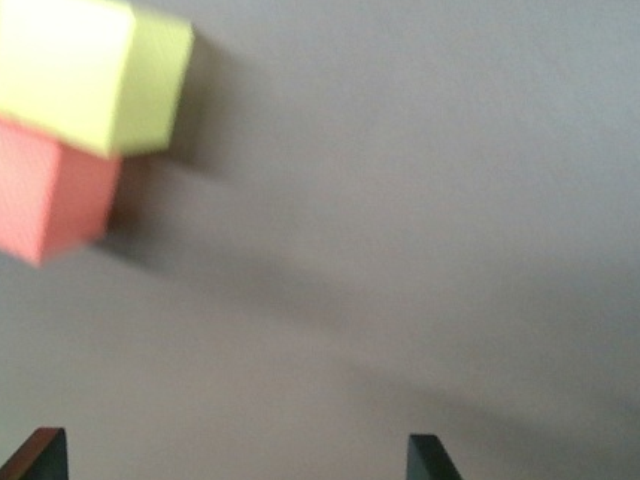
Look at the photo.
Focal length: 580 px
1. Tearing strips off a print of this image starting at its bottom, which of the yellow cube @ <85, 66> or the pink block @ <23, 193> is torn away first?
the pink block
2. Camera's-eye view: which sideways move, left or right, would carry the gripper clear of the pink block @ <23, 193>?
right
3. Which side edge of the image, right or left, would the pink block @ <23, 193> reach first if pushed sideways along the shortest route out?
left
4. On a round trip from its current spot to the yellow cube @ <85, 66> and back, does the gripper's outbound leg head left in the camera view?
yes
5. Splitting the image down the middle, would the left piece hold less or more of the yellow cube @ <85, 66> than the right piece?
more
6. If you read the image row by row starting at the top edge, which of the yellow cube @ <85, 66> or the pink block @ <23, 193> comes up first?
the yellow cube
